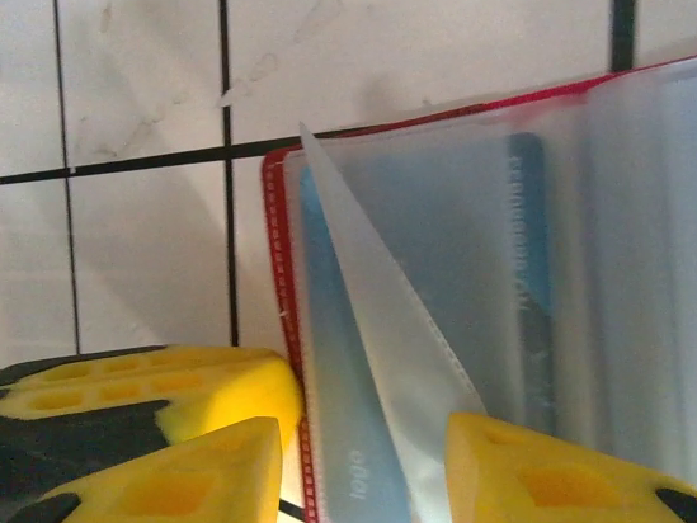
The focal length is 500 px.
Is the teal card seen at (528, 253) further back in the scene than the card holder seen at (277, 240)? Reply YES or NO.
NO
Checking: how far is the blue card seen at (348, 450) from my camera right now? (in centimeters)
11.1 cm
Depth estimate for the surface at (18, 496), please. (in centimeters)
8.8 cm
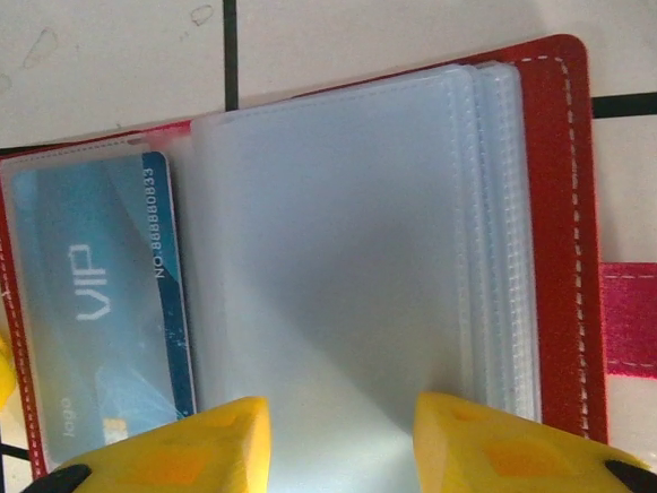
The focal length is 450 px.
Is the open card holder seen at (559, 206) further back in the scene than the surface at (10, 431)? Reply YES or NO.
NO
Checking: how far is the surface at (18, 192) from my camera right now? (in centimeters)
12.3 cm
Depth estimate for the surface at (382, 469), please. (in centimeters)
9.3 cm
